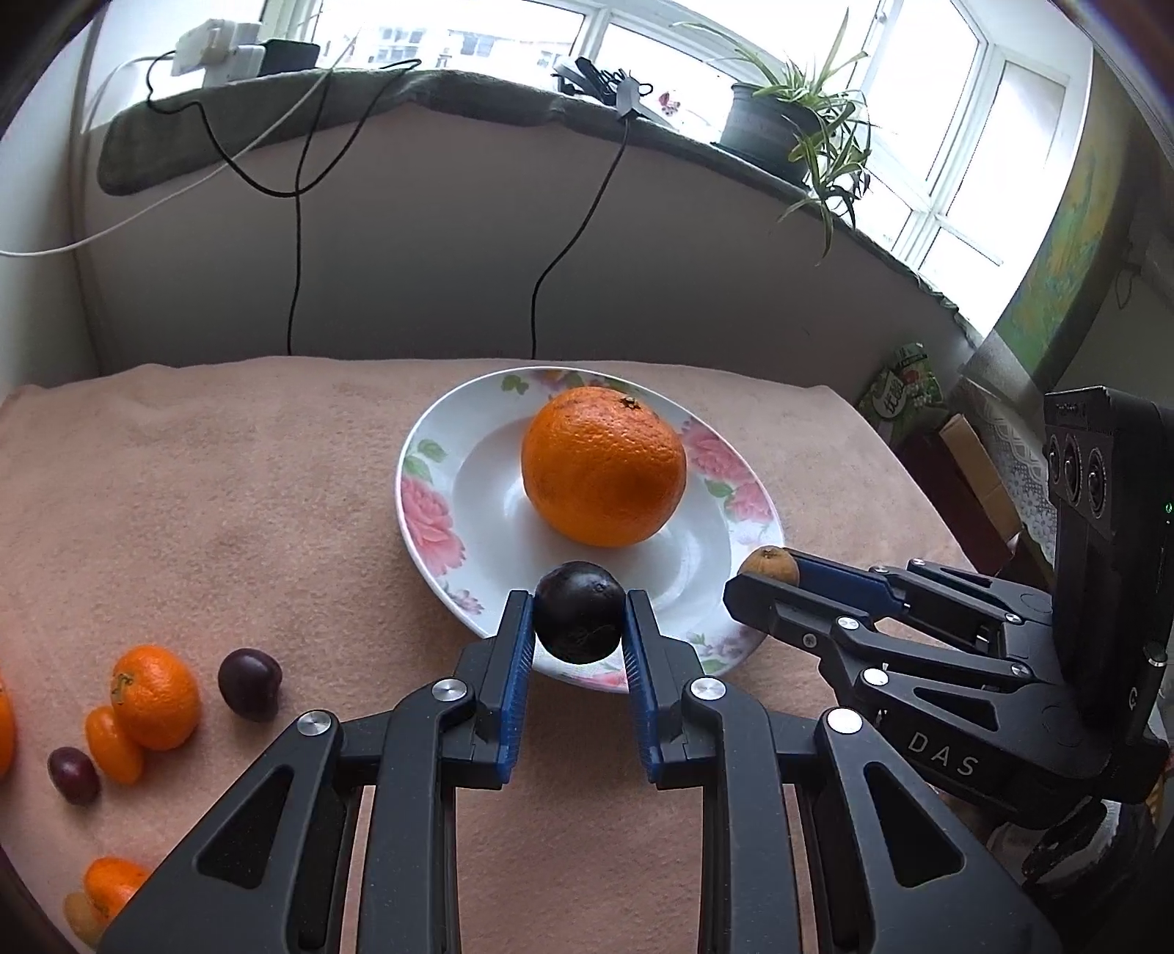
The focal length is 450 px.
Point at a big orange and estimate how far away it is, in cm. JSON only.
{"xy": [603, 466], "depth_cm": 17.1}
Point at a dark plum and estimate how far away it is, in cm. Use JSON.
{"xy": [249, 682], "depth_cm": 10.8}
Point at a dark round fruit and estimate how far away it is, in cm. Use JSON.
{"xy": [580, 612], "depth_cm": 10.8}
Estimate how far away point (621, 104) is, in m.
0.296
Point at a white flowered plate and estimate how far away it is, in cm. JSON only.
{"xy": [440, 506], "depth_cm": 17.5}
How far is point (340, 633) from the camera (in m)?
0.147
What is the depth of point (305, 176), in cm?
24.8
